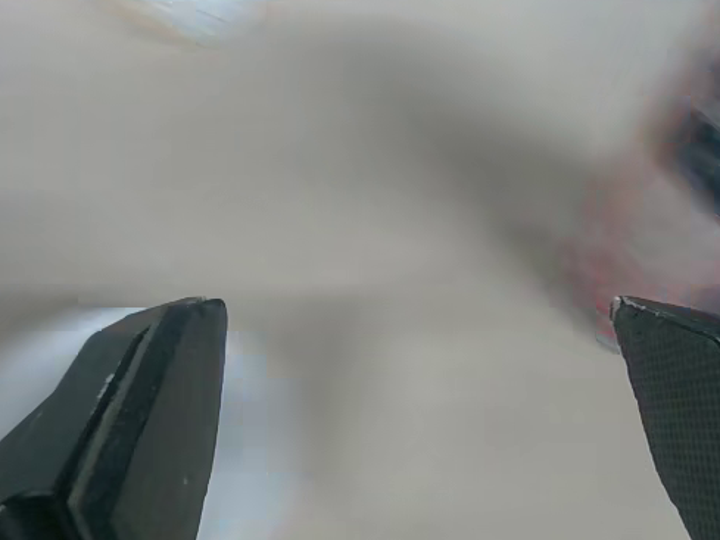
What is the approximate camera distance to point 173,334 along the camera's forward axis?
0.248ft

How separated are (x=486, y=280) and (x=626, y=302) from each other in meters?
0.076

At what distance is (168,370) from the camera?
0.071 m

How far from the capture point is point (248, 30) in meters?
0.227

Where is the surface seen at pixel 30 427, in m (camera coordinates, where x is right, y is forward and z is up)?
(-0.034, 0.060, -0.016)

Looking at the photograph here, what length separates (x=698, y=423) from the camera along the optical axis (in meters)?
0.077

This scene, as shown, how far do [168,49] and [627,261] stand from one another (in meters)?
0.176

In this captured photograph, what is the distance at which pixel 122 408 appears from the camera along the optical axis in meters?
0.063

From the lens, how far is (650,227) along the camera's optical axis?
0.158 metres

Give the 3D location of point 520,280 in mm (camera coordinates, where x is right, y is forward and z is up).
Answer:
(49, 175, -3)

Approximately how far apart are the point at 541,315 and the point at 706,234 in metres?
0.048

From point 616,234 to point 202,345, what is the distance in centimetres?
13.7

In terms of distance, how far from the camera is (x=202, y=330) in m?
0.087

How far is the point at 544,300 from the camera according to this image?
0.171 metres

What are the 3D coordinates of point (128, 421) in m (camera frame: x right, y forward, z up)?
(-0.025, 0.062, -0.016)

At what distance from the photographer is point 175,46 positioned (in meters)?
0.216
